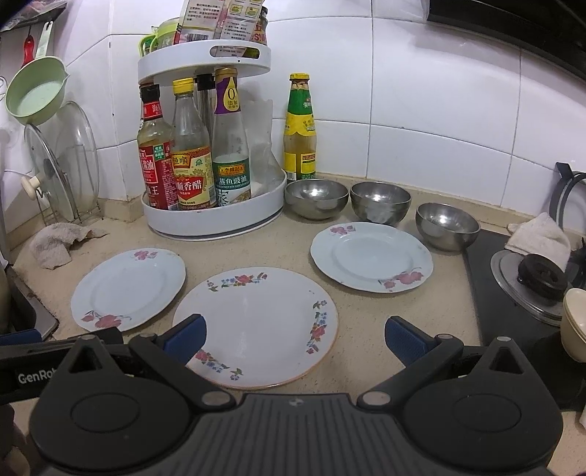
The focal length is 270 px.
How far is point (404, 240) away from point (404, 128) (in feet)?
0.86

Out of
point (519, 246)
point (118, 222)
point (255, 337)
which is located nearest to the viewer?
point (255, 337)

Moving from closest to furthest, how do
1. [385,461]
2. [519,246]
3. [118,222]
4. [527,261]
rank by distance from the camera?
[385,461] → [527,261] → [519,246] → [118,222]

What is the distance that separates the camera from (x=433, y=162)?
507 millimetres

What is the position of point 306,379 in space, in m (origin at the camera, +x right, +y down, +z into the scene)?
(0.011, 0.114, 0.228)

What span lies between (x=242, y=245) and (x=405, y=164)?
384 mm

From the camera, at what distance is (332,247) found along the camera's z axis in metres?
0.40

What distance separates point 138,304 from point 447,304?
1.269 ft

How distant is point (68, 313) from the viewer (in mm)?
278

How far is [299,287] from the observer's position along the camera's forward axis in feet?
1.05

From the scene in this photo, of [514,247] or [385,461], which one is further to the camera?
[514,247]

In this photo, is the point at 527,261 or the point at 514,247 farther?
the point at 514,247

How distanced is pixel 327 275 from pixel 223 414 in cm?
29.1

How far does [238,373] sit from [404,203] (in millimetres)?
360

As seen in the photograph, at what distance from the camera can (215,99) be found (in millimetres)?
360

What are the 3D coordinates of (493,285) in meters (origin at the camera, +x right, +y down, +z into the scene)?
(0.291, 0.047, 0.319)

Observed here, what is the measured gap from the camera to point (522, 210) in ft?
1.52

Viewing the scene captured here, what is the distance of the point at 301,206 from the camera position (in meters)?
0.46

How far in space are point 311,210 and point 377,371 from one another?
29.8 centimetres

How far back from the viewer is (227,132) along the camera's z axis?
1.261ft

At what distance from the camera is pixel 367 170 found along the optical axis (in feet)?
1.88

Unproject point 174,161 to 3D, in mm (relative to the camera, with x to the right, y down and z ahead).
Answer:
(-179, -138, 368)

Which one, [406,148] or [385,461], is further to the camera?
[406,148]
